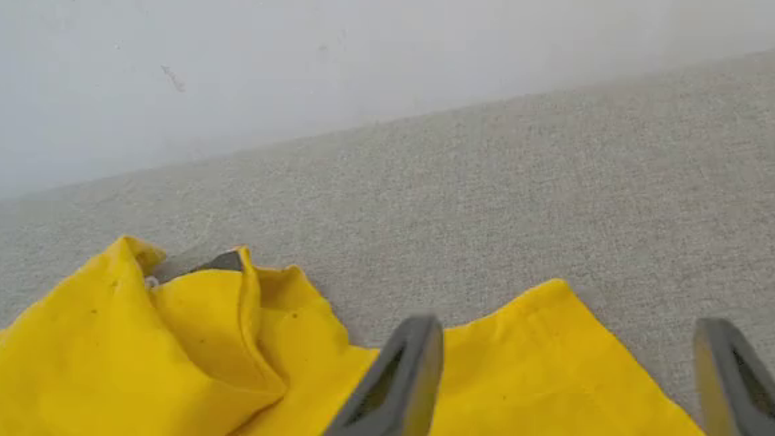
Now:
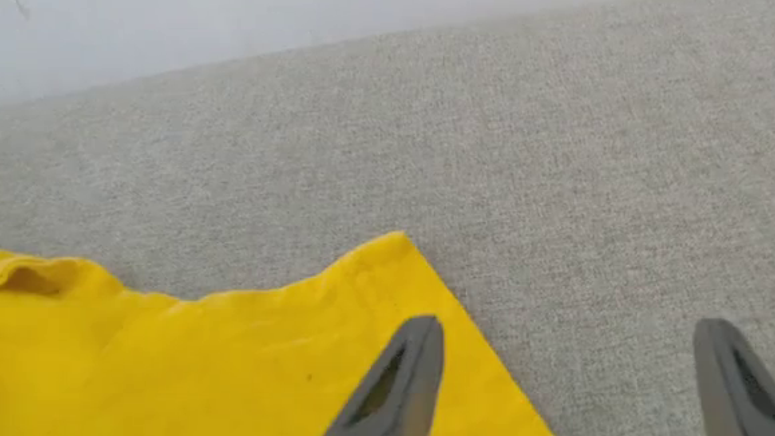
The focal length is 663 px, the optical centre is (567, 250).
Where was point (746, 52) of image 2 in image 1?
out of view
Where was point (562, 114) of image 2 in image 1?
[643, 173]
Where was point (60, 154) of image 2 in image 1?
[234, 208]
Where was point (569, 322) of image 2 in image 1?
[656, 342]
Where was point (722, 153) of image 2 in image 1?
out of view
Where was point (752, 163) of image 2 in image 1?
out of view
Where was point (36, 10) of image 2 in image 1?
[191, 85]
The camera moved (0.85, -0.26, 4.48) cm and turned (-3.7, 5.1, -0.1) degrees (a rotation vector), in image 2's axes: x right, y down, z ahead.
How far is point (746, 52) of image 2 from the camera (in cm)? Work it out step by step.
In image 1: out of view, so can't triangulate
Depth by eye ≈ 24.4 cm
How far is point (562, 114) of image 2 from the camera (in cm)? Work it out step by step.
In image 1: (643, 173)
Lens distortion: small
With the camera's turn undone = (643, 173) rotated by (3.7, -5.1, 0.1) degrees = (584, 130)
Disparity in x = 584 − 562 = 22 px
Pixels from centre = 584 − 567 = 17 px
Depth = (focal length × move right − pixels from centre × move ahead) ÷ disparity = (663 × 0.85 − 17 × 4.48) ÷ 22 = (563.55 − 76.16) ÷ 22 = 487.39 ÷ 22 = 22.2 cm
